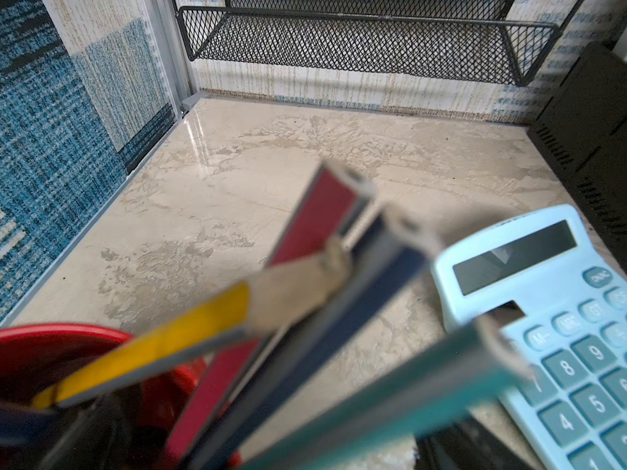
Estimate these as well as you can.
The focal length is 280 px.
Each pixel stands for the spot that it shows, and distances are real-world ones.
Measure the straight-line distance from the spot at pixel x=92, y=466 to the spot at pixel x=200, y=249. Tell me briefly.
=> Close to 18.4 centimetres.
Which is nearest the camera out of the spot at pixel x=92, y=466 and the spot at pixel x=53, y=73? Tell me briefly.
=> The spot at pixel x=92, y=466 is nearer the lens.
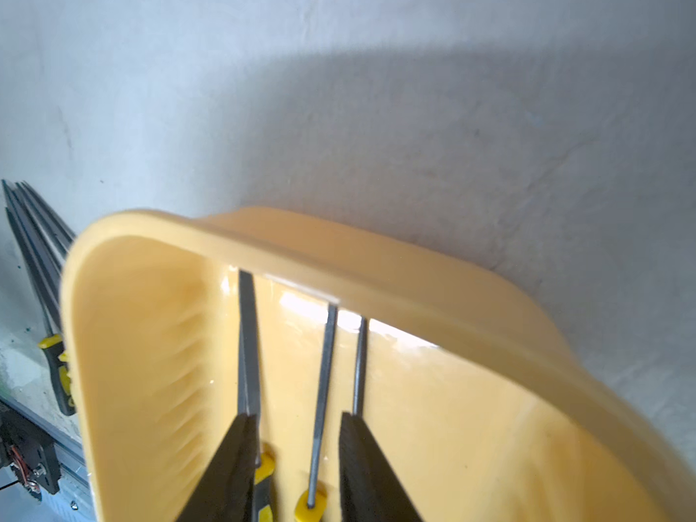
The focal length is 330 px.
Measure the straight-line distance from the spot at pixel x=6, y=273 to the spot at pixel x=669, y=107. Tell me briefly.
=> Close to 40.0 centimetres.
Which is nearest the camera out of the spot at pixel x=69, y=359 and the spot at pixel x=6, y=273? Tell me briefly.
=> The spot at pixel x=69, y=359 is nearer the lens.
